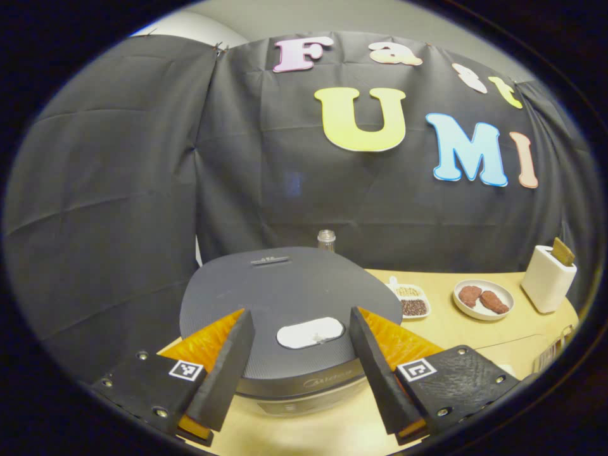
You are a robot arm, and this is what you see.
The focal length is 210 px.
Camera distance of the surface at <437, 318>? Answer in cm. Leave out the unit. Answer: 35.2
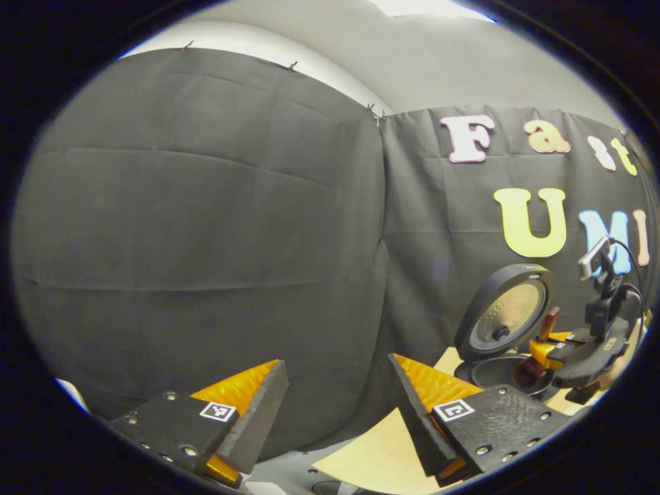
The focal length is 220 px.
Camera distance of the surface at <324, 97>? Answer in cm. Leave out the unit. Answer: 87.2
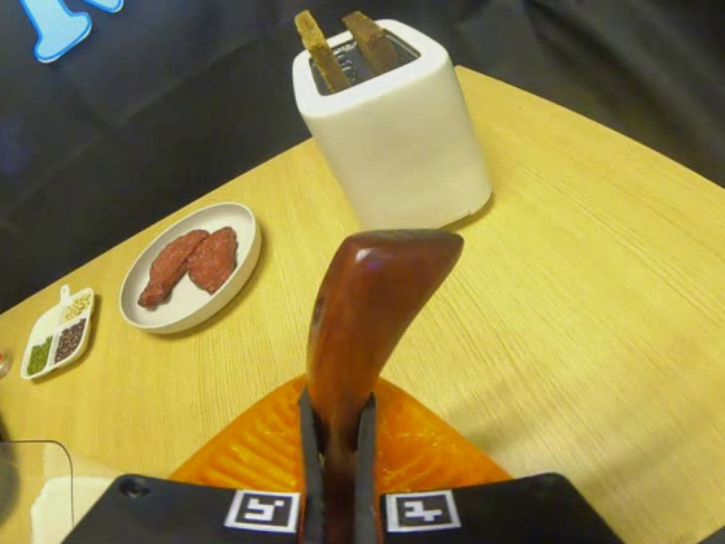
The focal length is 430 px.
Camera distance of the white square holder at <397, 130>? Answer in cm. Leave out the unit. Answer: 27.4
